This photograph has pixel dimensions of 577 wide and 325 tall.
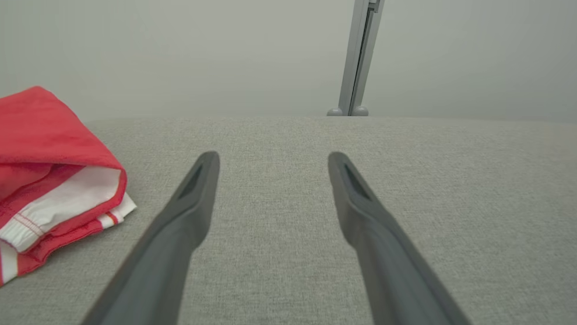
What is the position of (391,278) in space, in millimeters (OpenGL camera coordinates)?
(22, -25, -64)

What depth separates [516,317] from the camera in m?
0.19

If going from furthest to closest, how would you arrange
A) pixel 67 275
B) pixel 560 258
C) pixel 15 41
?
pixel 15 41 > pixel 560 258 > pixel 67 275

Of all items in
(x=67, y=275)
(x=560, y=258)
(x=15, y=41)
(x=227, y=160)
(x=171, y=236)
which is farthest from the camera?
(x=15, y=41)

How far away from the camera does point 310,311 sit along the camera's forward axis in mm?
189

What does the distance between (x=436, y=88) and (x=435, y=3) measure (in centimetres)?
20.7

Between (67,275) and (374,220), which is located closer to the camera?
(374,220)

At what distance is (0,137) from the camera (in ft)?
0.63

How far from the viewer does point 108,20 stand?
0.58 metres

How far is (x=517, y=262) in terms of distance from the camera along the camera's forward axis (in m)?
0.22

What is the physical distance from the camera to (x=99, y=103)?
0.70m

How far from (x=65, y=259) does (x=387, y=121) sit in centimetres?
39.8

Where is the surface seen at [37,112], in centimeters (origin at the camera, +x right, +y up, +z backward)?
(-21.2, 4.2, -22.8)

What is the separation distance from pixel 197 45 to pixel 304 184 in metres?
0.49

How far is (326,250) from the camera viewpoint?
22.5 centimetres

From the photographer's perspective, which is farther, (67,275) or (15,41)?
(15,41)

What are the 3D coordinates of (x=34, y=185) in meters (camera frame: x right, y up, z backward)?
(-0.187, -0.018, -0.202)

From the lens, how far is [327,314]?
188mm

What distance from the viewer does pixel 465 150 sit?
1.134 ft

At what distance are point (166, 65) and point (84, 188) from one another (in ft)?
1.65

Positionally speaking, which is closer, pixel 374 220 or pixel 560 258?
pixel 374 220

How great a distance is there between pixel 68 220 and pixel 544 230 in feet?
1.26
